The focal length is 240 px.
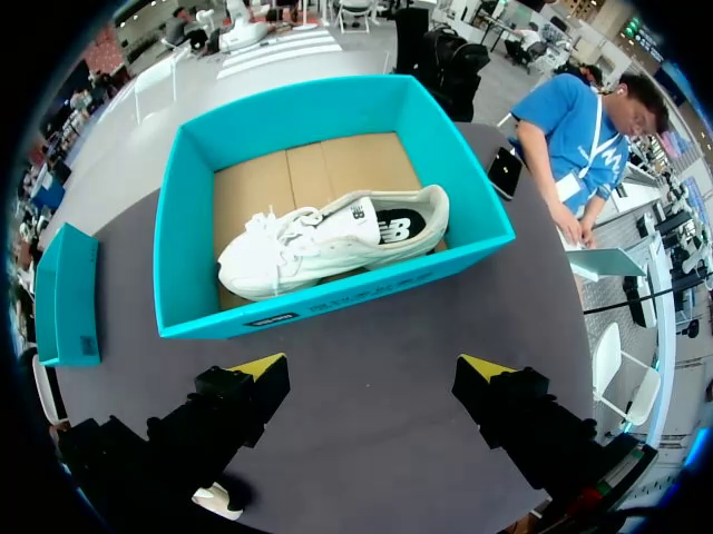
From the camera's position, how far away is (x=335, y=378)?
0.947 ft

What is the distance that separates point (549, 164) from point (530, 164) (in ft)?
0.23

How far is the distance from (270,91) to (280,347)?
360 millimetres

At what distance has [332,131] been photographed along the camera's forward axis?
13.96 inches

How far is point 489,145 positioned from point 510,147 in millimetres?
78

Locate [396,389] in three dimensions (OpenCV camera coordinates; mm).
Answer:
(31, 160, 294)

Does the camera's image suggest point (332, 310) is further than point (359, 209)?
Yes

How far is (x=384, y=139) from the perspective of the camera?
0.39 meters

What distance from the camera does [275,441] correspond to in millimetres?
252

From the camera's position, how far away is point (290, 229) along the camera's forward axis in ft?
0.79

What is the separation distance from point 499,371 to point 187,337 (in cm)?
26.5

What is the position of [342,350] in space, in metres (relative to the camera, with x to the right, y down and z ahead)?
(-0.041, 0.103, 0.299)

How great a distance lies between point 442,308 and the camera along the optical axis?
329 millimetres

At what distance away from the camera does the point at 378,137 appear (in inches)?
15.24

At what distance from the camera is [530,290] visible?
35.8 centimetres

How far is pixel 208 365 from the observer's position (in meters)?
0.27

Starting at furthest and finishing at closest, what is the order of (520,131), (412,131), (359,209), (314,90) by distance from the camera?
(520,131)
(412,131)
(314,90)
(359,209)

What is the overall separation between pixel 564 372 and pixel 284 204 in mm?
610

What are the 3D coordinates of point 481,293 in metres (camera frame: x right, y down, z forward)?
(0.172, 0.031, 0.343)

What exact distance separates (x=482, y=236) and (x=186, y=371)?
467 millimetres

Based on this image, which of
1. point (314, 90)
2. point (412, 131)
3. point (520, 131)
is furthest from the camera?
point (520, 131)

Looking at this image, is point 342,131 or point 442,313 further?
point 342,131

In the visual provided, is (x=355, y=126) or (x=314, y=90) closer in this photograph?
(x=314, y=90)
